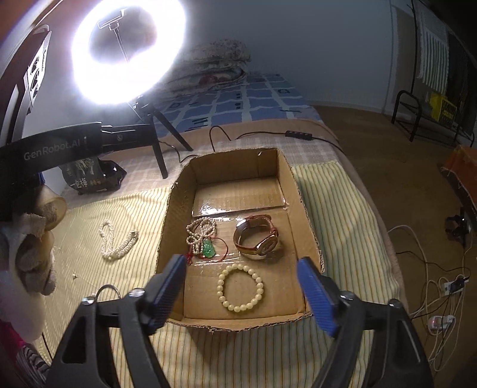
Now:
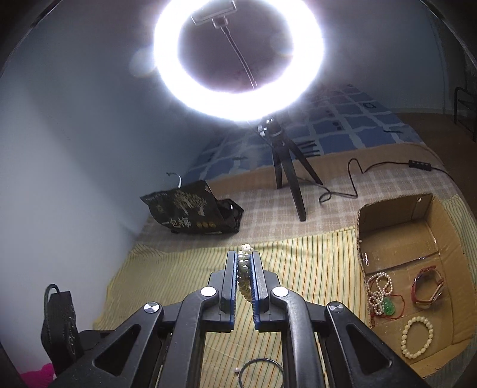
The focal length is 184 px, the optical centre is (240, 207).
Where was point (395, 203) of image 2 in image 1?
[229, 156]
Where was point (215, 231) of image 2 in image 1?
[102, 189]
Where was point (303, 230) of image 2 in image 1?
[159, 185]
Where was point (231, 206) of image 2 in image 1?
[114, 168]
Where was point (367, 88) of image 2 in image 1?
[299, 79]
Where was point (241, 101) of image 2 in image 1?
[119, 83]
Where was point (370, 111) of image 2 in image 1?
[279, 95]
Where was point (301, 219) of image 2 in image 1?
[163, 177]
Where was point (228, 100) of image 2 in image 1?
[111, 83]
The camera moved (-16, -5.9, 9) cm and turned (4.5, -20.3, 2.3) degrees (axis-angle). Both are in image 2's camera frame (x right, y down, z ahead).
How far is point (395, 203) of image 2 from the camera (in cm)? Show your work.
Same point in image 1: (229, 156)
Lens distortion: too large to triangulate
Depth ≈ 21.5 cm
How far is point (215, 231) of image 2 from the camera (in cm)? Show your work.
Same point in image 1: (102, 189)
Lens distortion: too large to triangulate
Depth ≈ 41.9 cm
